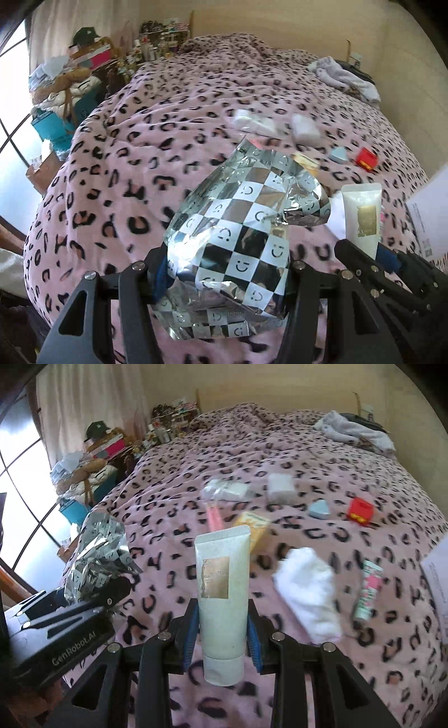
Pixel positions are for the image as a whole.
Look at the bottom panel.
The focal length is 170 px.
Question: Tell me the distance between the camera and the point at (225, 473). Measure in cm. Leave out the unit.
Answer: 45.8

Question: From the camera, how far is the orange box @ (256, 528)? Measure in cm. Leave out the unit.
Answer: 23.8

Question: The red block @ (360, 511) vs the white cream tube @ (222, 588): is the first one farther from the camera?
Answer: yes

